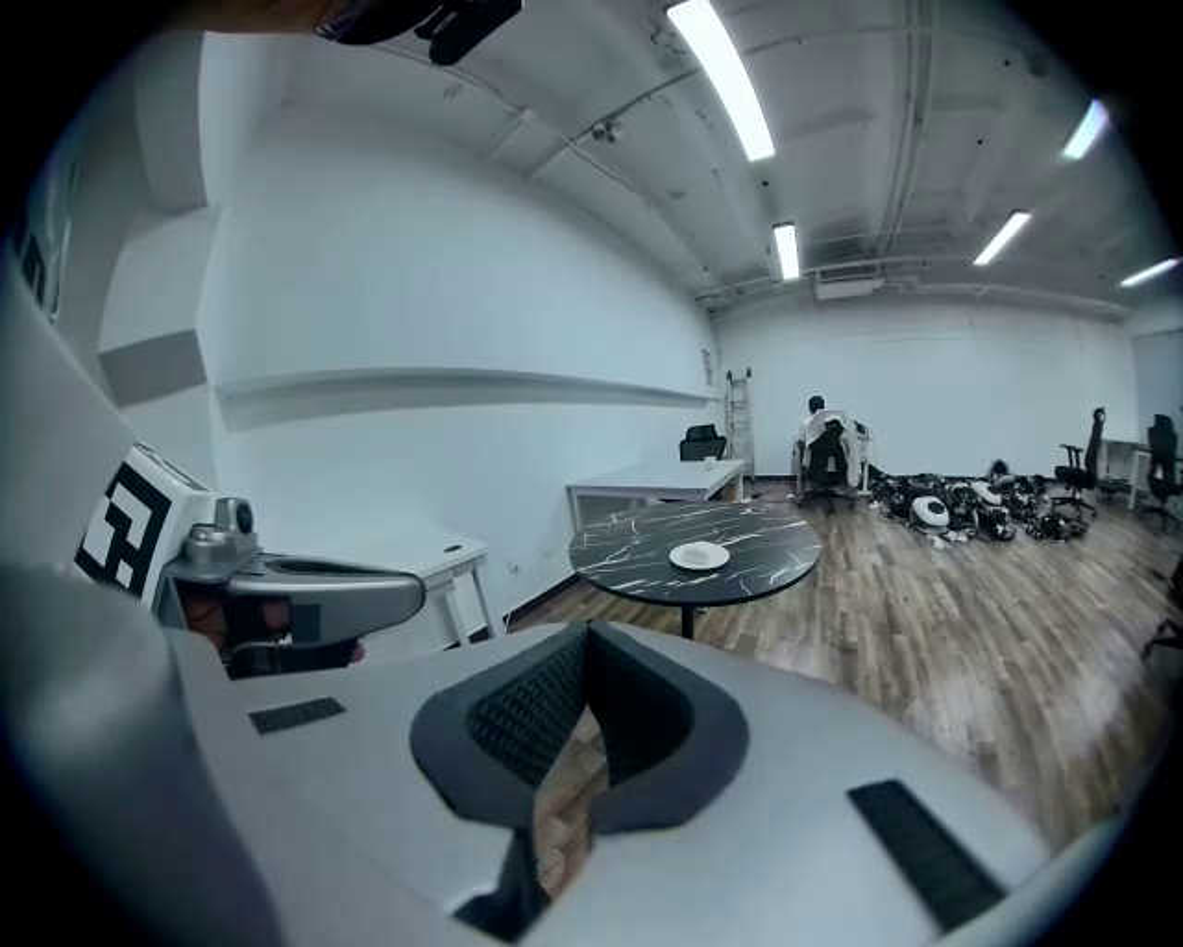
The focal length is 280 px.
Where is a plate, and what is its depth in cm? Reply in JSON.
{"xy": [697, 555], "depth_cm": 69.7}
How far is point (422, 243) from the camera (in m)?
1.035
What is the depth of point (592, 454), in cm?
213.9
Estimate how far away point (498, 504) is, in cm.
153.5
